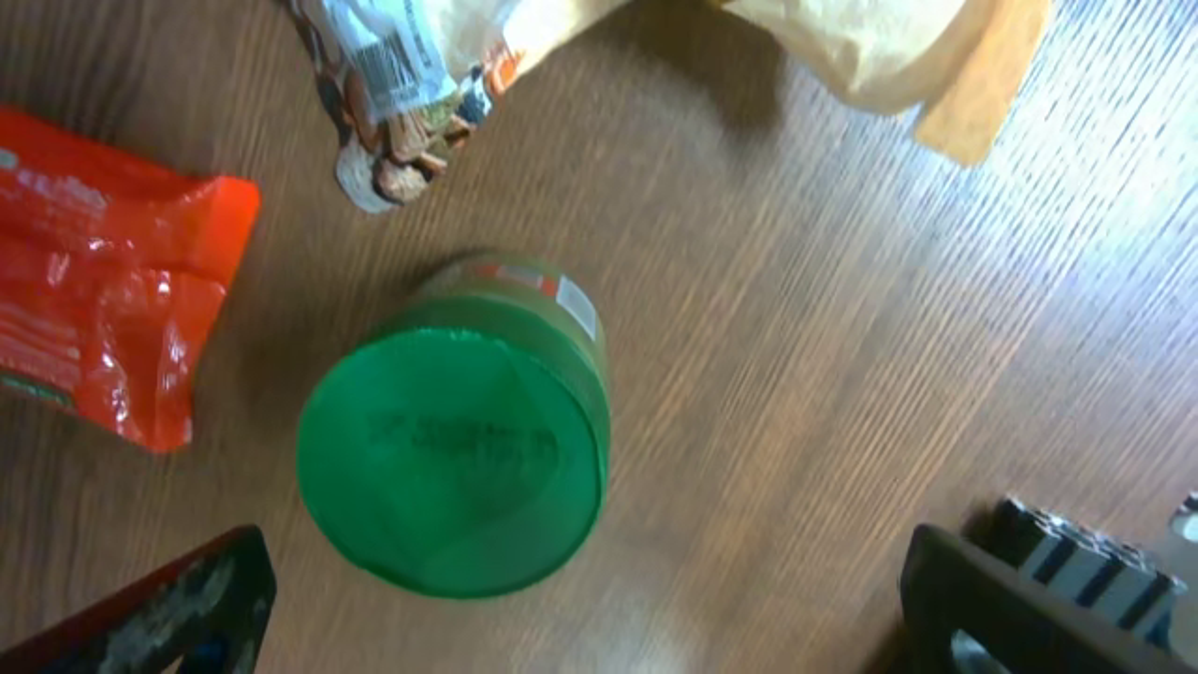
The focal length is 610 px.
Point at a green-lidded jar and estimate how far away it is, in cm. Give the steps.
Position in the image: (455, 424)
Opposite edges: (379, 331), (576, 547)
Apparent size = sqrt((576 - 379)**2 + (547 - 331)**2) = 292 px
Physical size ~ 6.2 cm
Depth = focal length * physical size / apparent size = 610 * 6.2 / 292 = 13.0 cm
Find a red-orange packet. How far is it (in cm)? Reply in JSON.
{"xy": [122, 233], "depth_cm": 17.1}
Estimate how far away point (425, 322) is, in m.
0.12
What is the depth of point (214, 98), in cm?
18.2
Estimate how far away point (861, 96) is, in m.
0.15
